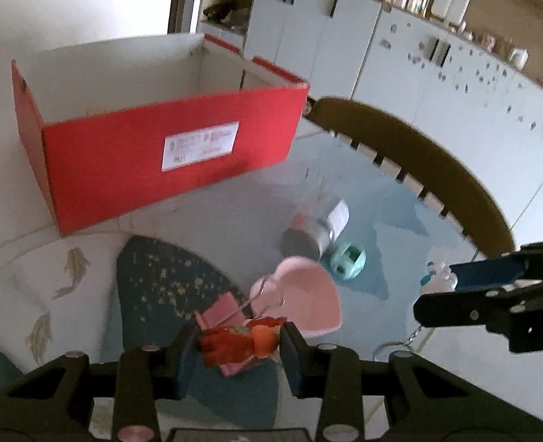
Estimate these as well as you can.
Estimate the true distance between the orange toy keychain at (240, 342) and pixel (317, 76).

Approx. 2197mm.

What's the distance to pixel (319, 285) from the camera position?

Approx. 248mm.

Which has more distance from the camera: pixel (365, 31) or the orange toy keychain at (240, 342)?

Pixel (365, 31).

Can you see whether pixel (454, 119) or the open red box at (168, 156) is farther from the camera?

Pixel (454, 119).

